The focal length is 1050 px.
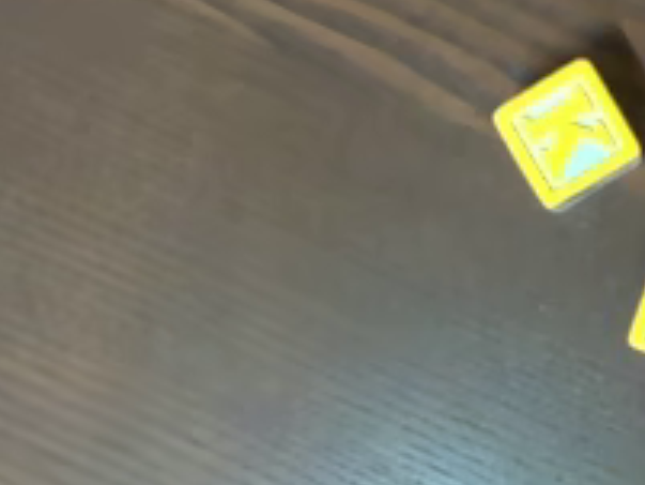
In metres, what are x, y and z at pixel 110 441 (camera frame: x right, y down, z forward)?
(-0.061, 0.061, 0.342)

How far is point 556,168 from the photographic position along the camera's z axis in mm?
273

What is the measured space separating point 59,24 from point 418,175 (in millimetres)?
117

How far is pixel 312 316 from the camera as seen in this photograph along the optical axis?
32.4 centimetres

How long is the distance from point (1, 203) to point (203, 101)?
2.75 inches

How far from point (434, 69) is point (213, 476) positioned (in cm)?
14.0

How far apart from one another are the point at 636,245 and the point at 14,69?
0.194 metres

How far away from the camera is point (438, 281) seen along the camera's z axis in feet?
1.025

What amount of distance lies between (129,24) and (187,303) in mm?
84

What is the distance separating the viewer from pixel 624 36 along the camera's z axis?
29.7cm

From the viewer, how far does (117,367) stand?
341 mm

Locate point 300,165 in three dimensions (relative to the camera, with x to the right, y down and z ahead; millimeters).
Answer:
(-5, -23, 325)

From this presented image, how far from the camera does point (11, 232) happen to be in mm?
351

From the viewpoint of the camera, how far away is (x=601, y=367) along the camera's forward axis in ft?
0.977

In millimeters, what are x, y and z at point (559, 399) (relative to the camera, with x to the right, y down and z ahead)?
(69, 46, 301)

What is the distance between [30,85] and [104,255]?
0.181 feet

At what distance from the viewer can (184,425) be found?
1.099ft

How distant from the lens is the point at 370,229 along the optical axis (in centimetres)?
31.9
